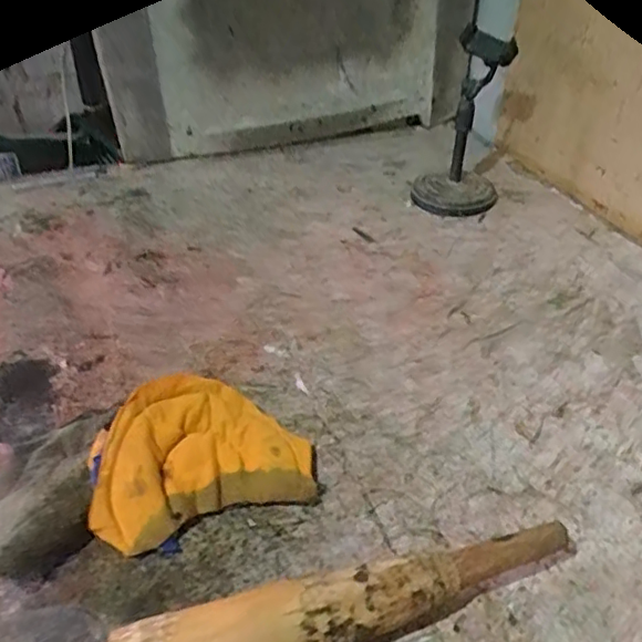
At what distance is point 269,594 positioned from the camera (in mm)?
354

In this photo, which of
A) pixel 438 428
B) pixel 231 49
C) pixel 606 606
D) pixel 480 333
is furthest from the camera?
pixel 231 49

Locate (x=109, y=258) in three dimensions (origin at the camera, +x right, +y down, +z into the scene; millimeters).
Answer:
(-235, -69, 694)

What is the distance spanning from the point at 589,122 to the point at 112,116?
2.238 ft

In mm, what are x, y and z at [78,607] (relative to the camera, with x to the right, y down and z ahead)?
(-152, 179, 391)

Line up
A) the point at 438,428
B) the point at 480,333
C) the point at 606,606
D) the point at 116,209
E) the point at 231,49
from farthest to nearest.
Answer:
the point at 231,49 > the point at 116,209 > the point at 480,333 > the point at 438,428 > the point at 606,606

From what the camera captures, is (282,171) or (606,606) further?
(282,171)

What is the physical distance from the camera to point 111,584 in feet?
1.324

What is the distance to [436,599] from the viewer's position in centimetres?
36.6

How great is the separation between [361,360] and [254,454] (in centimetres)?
15.5

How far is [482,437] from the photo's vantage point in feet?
1.676

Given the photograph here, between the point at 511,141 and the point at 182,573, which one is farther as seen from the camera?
the point at 511,141

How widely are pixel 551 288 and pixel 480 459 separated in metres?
0.265

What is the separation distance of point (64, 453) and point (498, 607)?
326mm

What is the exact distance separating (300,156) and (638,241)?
489mm

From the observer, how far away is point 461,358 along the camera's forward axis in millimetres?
592

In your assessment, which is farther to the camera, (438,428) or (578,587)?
(438,428)

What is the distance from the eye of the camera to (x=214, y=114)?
0.960 metres

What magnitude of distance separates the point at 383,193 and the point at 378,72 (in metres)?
0.253

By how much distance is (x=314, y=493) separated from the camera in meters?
0.460

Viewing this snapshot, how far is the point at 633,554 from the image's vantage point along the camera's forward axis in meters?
0.427

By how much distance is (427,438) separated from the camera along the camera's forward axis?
510mm

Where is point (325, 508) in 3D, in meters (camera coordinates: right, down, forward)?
(0.004, 0.136, 0.453)
